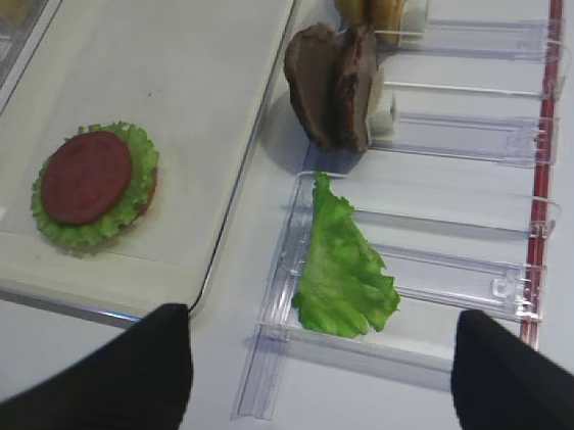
Width-wise, the meat patty near [87, 178] comes in at 8.0cm.
Along the camera's viewing axis, the meat patty near [87, 178] is 40.6cm out.
